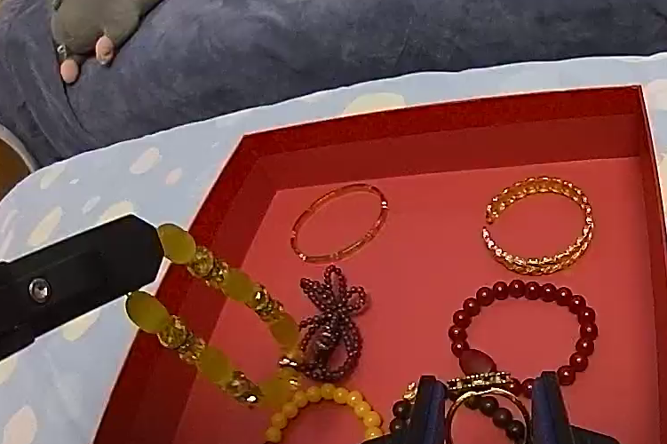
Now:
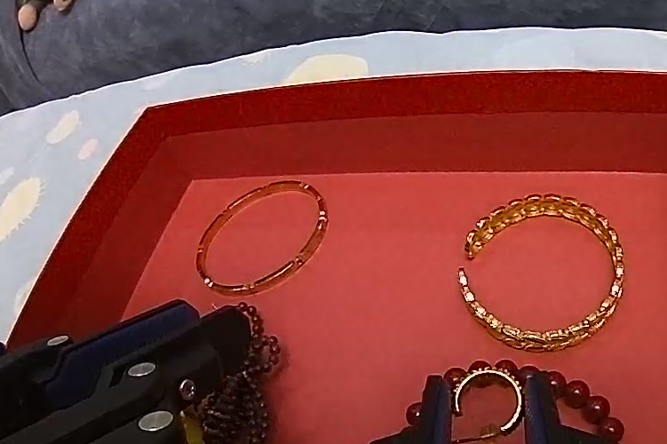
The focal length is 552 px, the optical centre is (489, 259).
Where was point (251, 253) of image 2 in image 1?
[333, 234]
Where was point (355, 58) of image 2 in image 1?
[394, 94]
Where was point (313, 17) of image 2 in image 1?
[342, 61]
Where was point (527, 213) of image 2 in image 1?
[527, 191]
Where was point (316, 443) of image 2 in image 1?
[391, 346]
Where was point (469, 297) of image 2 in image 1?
[490, 244]
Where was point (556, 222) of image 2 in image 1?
[547, 195]
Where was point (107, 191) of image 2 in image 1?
[219, 195]
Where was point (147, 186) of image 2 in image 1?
[246, 193]
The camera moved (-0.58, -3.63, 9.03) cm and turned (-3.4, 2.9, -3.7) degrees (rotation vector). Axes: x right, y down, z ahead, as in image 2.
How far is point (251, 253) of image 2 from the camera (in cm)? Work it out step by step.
In image 1: (333, 234)
Lens distortion: too large to triangulate
Estimated depth ≈ 21.4 cm
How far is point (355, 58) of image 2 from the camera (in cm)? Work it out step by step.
In image 1: (394, 94)
Lens distortion: too large to triangulate
Estimated depth ≈ 29.6 cm
